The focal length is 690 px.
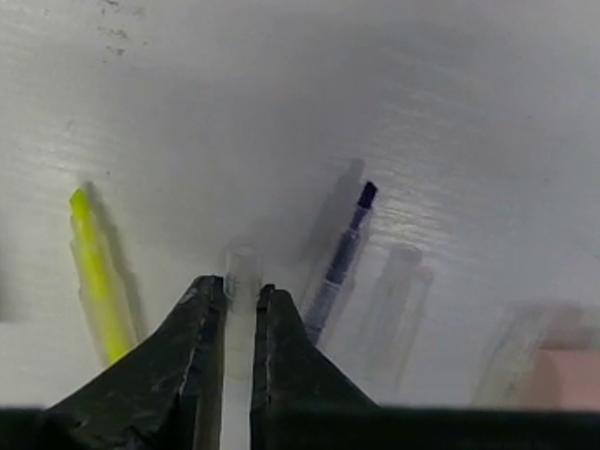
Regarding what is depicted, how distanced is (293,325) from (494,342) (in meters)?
0.087

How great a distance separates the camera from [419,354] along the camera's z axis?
182mm

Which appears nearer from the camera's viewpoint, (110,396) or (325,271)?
(110,396)

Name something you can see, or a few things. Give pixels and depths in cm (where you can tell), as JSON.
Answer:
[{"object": "blue pen", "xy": [340, 255], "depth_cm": 16.1}, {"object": "thin clear pen", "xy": [238, 265]}, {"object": "yellow pen", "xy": [100, 271], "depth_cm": 15.0}]

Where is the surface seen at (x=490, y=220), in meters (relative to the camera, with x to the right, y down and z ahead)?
(0.045, -0.001, 0.163)

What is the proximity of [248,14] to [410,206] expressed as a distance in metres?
0.057

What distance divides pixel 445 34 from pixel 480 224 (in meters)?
0.048

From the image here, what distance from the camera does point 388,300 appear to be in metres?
0.171

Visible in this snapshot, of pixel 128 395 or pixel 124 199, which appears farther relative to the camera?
pixel 124 199

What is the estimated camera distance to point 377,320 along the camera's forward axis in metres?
0.174

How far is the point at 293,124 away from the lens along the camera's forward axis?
0.466ft

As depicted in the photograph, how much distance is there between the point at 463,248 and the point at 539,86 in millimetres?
42

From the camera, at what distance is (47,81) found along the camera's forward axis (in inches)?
5.09

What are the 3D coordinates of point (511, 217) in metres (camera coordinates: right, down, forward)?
(0.050, -0.002, 0.163)

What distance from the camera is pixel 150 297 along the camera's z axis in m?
0.160

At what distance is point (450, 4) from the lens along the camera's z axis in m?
0.133

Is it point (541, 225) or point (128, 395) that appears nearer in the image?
point (128, 395)

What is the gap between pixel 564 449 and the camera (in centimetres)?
3.4
